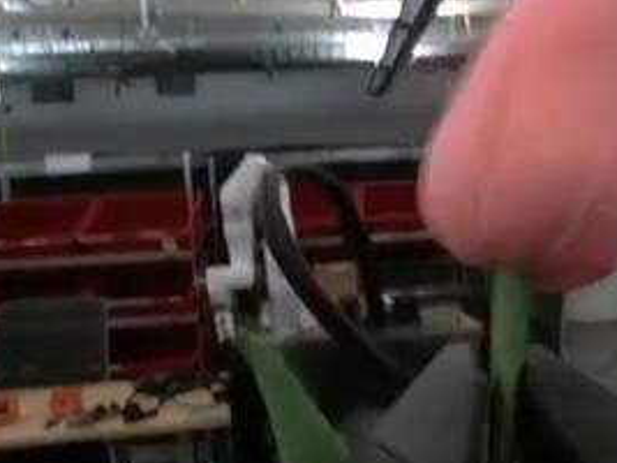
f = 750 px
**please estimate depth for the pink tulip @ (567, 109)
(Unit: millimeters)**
87 mm

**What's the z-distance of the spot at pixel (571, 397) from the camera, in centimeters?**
8.3 cm

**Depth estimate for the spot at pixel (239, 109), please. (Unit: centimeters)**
525.5 cm

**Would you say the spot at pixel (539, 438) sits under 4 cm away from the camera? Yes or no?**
no

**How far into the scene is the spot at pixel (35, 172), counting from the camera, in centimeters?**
433.5 cm

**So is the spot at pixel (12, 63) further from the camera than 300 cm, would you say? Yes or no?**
yes

